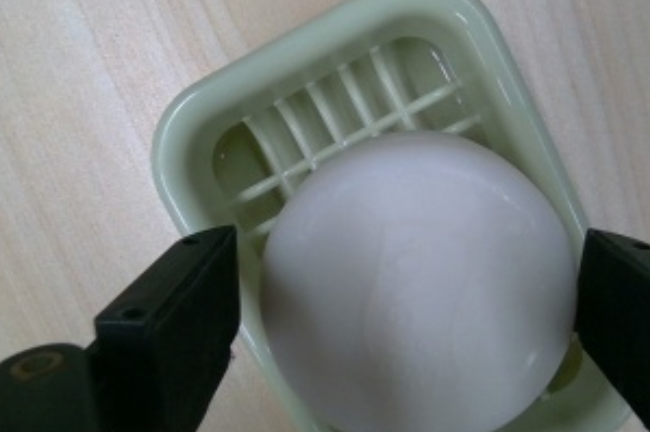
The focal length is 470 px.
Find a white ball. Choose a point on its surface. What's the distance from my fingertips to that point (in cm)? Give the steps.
Where the fingertips would meet: pixel (397, 255), depth ~ 11.2 cm
White ball: pixel (420, 265), depth ~ 7.3 cm
Forward = object depth - fingertip depth = 7.3 - 11.2 = -3.9 cm
Right of the fingertips ~ 0.0 cm
Down from the fingertips ~ -0.1 cm
Total distance = sqrt(forward**2 + right**2 + down**2) = sqrt((-3.9)**2 + 0.0**2 + (-0.1)**2) = 3.9 cm
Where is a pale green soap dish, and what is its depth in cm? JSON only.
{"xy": [396, 64], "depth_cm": 11.7}
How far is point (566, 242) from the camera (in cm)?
7.8
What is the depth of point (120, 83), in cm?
13.4
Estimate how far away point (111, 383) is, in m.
0.063
